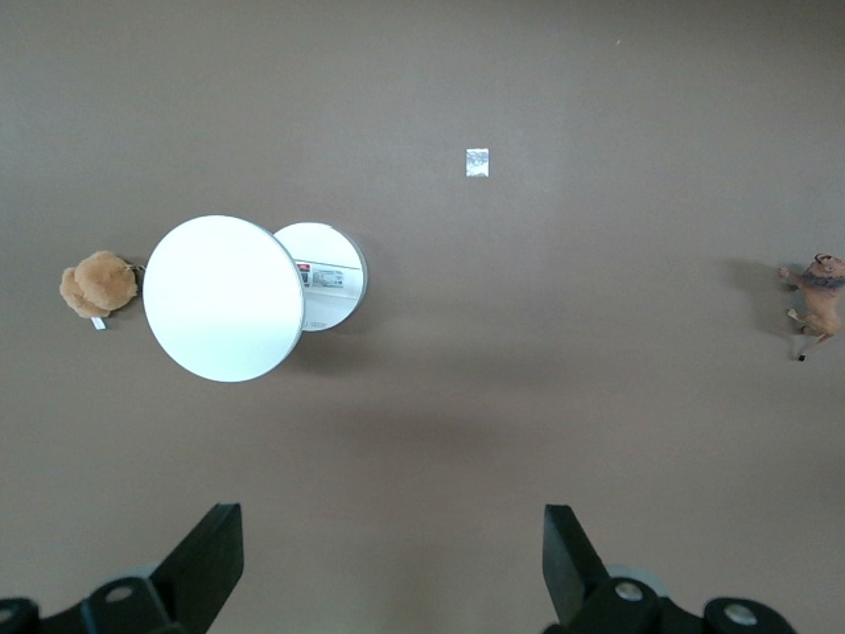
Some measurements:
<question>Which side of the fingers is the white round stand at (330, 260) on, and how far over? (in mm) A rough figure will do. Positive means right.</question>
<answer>-94</answer>
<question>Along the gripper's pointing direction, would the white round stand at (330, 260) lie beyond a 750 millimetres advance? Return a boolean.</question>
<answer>false</answer>
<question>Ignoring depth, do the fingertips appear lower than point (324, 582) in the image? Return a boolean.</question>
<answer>false</answer>
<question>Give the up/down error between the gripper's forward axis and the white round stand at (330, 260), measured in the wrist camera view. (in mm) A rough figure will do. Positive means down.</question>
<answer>-94</answer>
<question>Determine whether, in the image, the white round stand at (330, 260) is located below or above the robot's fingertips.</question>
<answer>above</answer>
